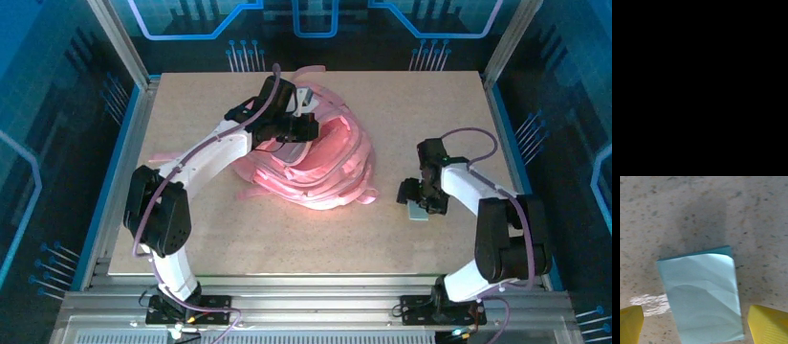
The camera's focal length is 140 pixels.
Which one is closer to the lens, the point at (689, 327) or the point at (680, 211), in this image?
point at (680, 211)

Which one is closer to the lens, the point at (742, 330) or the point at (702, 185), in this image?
point at (702, 185)

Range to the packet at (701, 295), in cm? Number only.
9.9

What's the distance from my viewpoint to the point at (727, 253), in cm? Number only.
9.0

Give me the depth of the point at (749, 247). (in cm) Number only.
9.3

